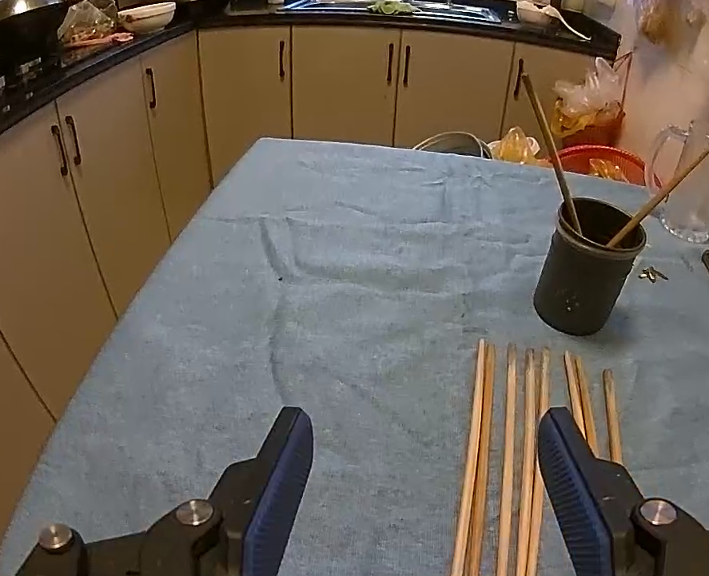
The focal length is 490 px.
Tell me which of point <81, 291> and point <591, 321> sits nearer to the lens.
=> point <591, 321>
Find the distance between point <591, 321> and point <524, 100>. Give it in centimeters. Digits only.
=> 127.3
Find the distance between point <524, 100> and the camera. Give it in centimeters. Digits only.
=> 143.5
Am I right that point <68, 272> is closer to the camera than point <263, 535>, or not? True or false?
=> false
Which would the camera see as farther away: point <201, 508> or point <185, 439>?
=> point <185, 439>
